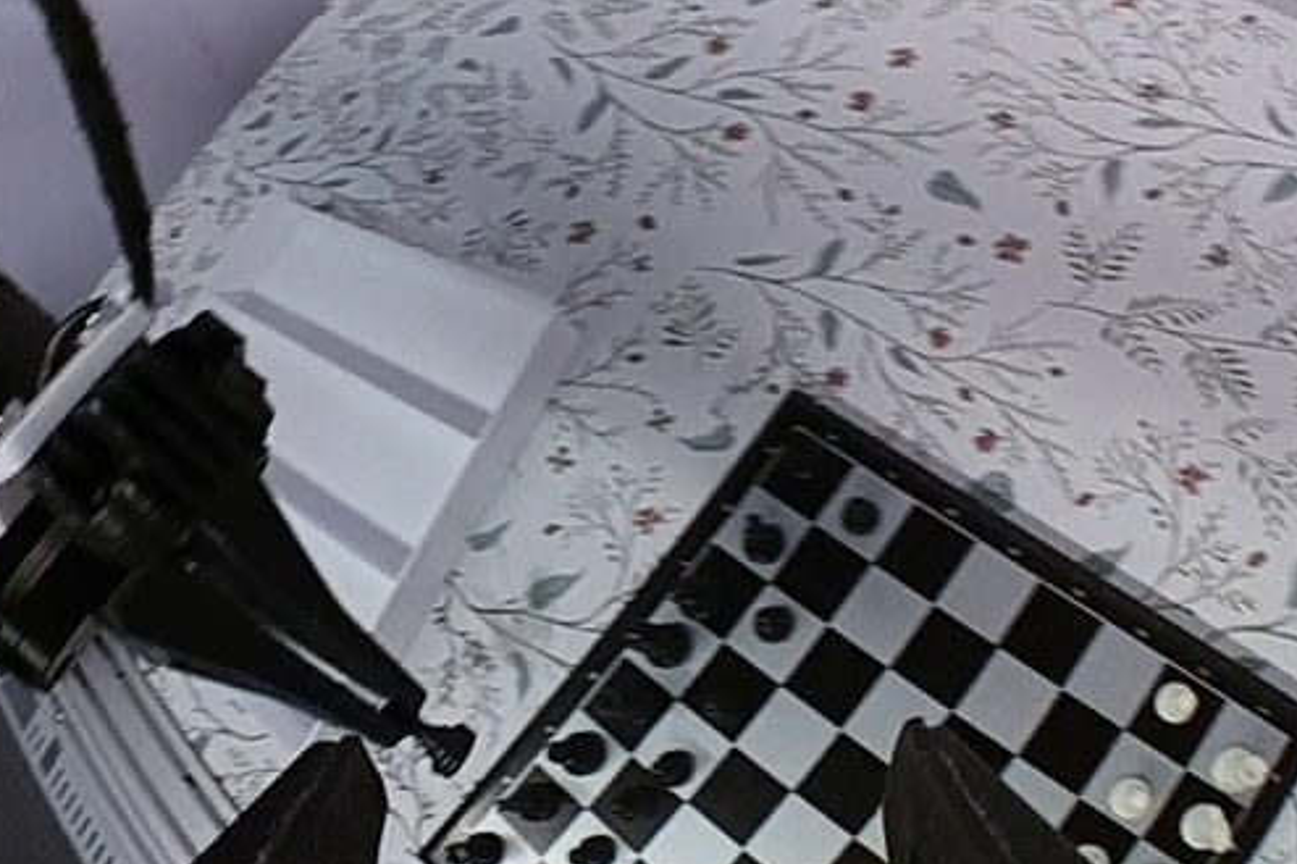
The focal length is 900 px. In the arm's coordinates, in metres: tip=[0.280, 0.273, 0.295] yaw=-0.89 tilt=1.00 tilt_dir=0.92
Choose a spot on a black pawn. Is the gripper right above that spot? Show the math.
Black pawn: pixel (578, 752)
Going straight down, the gripper lands at: (862, 772)
Gap right in the picture ≈ -0.118 m
Gap up in the picture ≈ 0.016 m
Picture right, in the arm's axes = (cos(yaw), sin(yaw)) = (cos(-0.89), sin(-0.89)) = (0.629, -0.777)
Picture up, in the arm's axes = (-sin(yaw), cos(yaw)) = (0.777, 0.629)
Move = gap right × picture right + gap up × picture up = -0.118 × (0.629, -0.777) + 0.016 × (0.777, 0.629) = (-0.062, 0.102) m
Target = tip + move = (0.280, 0.273) + (-0.062, 0.102) = (0.218, 0.375) m
Length of the move = √((-0.062)² + 0.102²) = 0.119 m
Lined up (within 0.02 m)? 0.119 ≥ 0.02, so no
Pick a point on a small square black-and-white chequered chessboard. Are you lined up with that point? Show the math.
Small square black-and-white chequered chessboard: pixel (935, 607)
Going straight down, the gripper lands at: (862, 772)
Gap right in the picture ≈ 0.036 m
Gap up in the picture ≈ 0.064 m
Picture right, in the arm's axes = (cos(yaw), sin(yaw)) = (cos(-0.89), sin(-0.89)) = (0.629, -0.777)
Picture up, in the arm's axes = (-sin(yaw), cos(yaw)) = (0.777, 0.629)
Move = gap right × picture right + gap up × picture up = 0.036 × (0.629, -0.777) + 0.064 × (0.777, 0.629) = (0.072, 0.012) m
Target = tip + move = (0.280, 0.273) + (0.072, 0.012) = (0.352, 0.285) m
Length of the move = √(0.072² + 0.012²) = 0.073 m
Lined up (within 0.02 m)? 0.073 ≥ 0.02, so no
